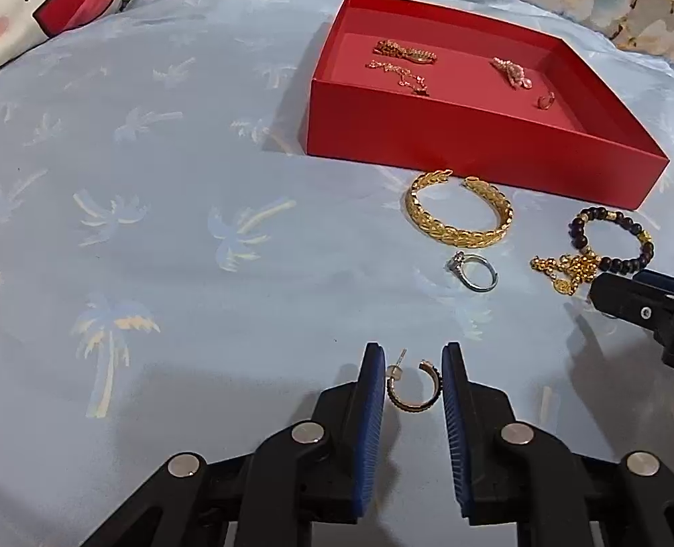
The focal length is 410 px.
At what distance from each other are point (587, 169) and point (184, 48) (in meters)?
0.36

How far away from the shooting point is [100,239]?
18.2 cm

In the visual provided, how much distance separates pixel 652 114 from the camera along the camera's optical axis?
13.55 inches

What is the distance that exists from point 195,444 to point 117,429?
3.1 cm

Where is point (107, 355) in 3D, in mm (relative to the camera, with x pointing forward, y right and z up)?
(146, -93, -33)

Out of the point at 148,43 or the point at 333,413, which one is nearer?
the point at 333,413

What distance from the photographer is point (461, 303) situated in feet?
0.59

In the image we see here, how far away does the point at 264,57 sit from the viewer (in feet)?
1.08

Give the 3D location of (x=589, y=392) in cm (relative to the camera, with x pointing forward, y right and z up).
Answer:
(15.1, 10.8, -5.5)

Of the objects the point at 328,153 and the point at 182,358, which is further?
the point at 328,153

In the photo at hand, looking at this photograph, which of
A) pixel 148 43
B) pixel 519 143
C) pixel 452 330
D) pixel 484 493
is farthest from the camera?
pixel 148 43

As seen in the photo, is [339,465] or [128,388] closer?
[339,465]

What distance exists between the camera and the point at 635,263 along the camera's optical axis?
200 mm

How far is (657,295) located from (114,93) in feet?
1.23

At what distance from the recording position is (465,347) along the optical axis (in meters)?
0.17

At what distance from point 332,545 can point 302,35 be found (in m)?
0.42

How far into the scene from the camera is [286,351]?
15.7cm

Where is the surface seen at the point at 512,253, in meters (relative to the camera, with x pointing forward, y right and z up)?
(0.203, 0.092, 0.010)

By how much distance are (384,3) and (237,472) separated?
424 millimetres

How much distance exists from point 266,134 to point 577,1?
0.54 meters

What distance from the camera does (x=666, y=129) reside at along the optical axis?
12.83 inches

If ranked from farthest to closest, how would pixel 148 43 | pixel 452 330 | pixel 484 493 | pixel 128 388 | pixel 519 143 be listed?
1. pixel 148 43
2. pixel 519 143
3. pixel 452 330
4. pixel 128 388
5. pixel 484 493

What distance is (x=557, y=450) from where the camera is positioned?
0.209 feet
